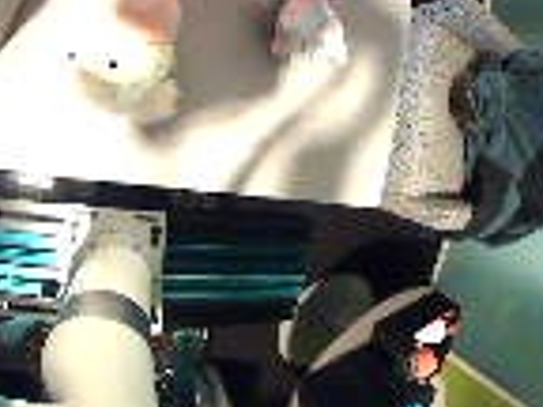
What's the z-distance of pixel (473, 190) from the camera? About 38.9 inches.
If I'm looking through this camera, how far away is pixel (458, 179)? About 39.4 inches.
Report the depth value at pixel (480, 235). About 36.8 inches.
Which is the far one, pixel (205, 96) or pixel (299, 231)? Pixel (299, 231).
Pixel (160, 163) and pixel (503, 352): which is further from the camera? Pixel (503, 352).
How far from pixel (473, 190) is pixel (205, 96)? About 44.4 inches.
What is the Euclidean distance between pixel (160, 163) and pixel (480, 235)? About 45.0 inches.
